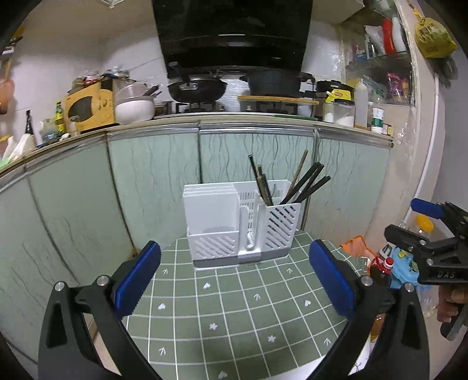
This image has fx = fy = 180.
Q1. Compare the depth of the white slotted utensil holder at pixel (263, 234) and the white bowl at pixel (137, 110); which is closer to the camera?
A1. The white slotted utensil holder.

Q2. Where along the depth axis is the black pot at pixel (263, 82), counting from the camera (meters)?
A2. 0.754 meters.

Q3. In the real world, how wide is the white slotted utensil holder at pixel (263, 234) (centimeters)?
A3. 24.2 centimeters.

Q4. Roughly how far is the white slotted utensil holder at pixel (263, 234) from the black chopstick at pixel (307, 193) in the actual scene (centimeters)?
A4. 12.6 centimeters.

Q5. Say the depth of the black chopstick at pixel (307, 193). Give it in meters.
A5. 0.340 meters.

